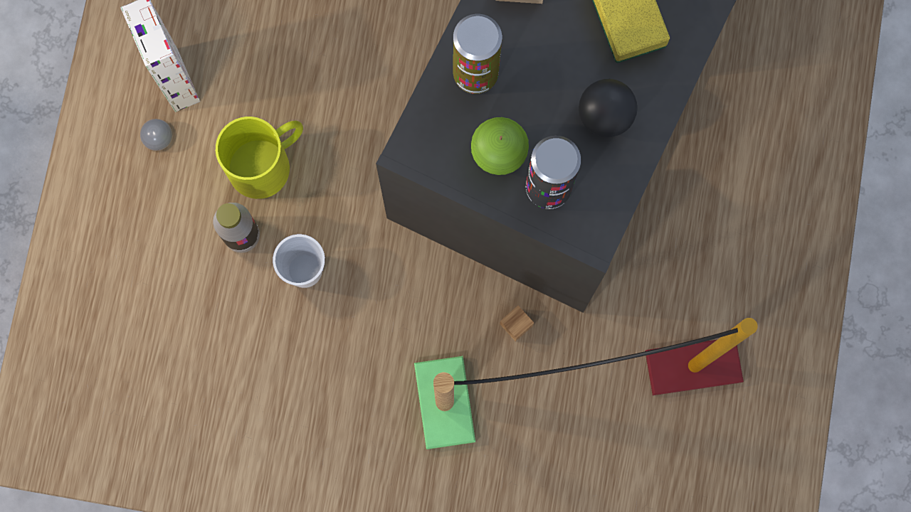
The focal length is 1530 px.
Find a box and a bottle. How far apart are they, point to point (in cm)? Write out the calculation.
Box: at (160, 54), depth ~ 188.9 cm
Bottle: at (236, 227), depth ~ 194.9 cm
Difference across the image ~ 22.9 cm
Depth difference = 194.9 - 188.9 = 6.0 cm
Straight-line distance = sqrt(difference across the image**2 + depth difference**2) = sqrt(22.9**2 + 6.0**2) = 23.7 cm
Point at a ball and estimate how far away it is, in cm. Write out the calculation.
Position in the image: (608, 107)
Edges: (578, 108), (637, 108)
Size in the image = 637 - 578 = 59 px
Physical size ~ 6.6 cm
Depth = focal length * physical size / size in the image = 1530 * 6.6 / 59 = 171.2 cm
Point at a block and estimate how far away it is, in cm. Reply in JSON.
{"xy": [517, 323], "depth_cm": 200.5}
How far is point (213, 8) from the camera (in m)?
2.117
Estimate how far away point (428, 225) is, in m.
1.968
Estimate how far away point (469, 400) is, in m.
2.005
